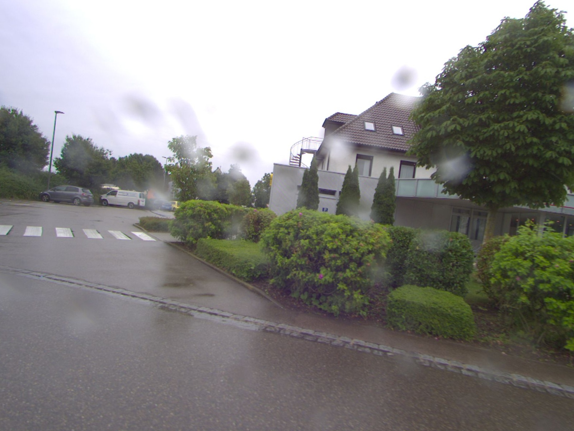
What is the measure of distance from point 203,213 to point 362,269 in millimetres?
6099

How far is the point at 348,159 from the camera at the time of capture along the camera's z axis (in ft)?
82.2

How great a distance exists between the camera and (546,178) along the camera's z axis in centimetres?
878

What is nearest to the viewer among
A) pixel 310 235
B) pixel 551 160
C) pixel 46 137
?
pixel 310 235

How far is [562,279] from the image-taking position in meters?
4.83

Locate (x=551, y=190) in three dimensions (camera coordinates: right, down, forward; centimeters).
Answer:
(720, -64, 938)

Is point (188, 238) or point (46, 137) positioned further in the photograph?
point (46, 137)

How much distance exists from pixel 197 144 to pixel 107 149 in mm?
30241

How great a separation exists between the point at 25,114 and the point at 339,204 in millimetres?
33069

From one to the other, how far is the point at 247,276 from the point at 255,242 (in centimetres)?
312

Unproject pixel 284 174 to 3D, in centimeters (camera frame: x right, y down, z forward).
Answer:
(-13, -223, 2009)

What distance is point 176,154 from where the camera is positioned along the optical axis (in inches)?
657

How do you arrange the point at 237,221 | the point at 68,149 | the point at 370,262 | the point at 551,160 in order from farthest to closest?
the point at 68,149
the point at 237,221
the point at 551,160
the point at 370,262

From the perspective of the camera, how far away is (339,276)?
5.72 m

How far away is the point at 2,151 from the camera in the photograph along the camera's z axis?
3183 centimetres

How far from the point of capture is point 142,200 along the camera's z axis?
41328 millimetres

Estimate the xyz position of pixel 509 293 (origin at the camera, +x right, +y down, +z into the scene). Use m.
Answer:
(3.50, 1.18, 5.41)

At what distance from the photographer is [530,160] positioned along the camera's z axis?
8294 mm

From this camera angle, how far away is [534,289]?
5.05 metres

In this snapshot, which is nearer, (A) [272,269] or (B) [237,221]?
(A) [272,269]

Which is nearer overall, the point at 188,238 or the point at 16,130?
the point at 188,238

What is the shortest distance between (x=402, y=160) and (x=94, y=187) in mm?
33493

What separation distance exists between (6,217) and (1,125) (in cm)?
2177
